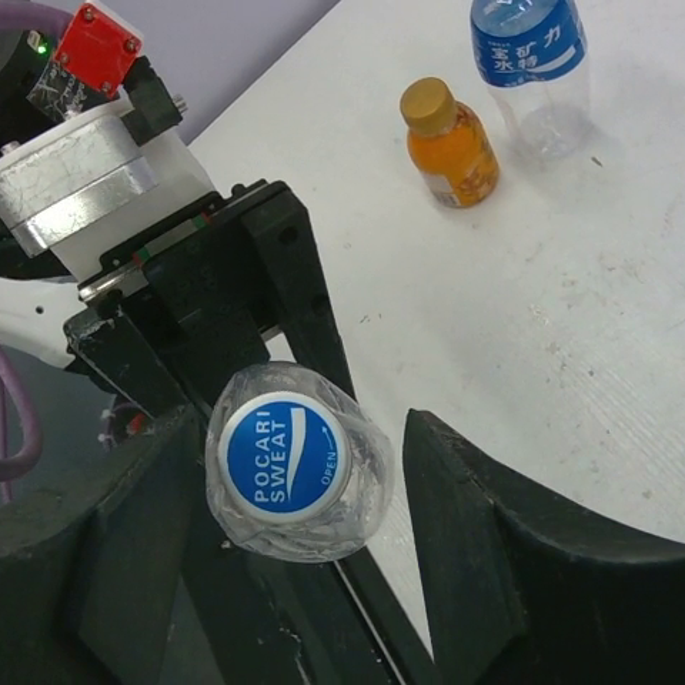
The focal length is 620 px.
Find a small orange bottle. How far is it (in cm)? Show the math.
Pixel: (451, 153)
Edge pixels: (412, 159), (481, 125)
Apparent span = √((481 - 412)² + (159 - 125)²) = 77 px
Physical span ≈ 6.1 cm
Depth = focal length · physical span / apparent span = 620 · 6.1 / 77 = 49.1 cm
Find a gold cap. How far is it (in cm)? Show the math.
Pixel: (427, 103)
Edge pixels: (415, 83), (441, 130)
Apparent span = √((441 - 415)² + (130 - 83)²) = 54 px
Physical span ≈ 4.3 cm
Depth = focal length · physical span / apparent span = 620 · 4.3 / 54 = 49.4 cm
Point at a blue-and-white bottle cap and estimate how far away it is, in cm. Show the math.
Pixel: (283, 445)
Edge pixels: (268, 393), (300, 520)
Apparent span = √((300 - 268)² + (520 - 393)²) = 131 px
Physical span ≈ 2.9 cm
Depth = focal length · physical span / apparent span = 620 · 2.9 / 131 = 13.7 cm
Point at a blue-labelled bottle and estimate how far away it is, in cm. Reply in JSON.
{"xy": [531, 46], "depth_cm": 41.6}
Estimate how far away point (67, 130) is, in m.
0.171
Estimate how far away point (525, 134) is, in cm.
51.8
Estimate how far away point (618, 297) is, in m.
0.476
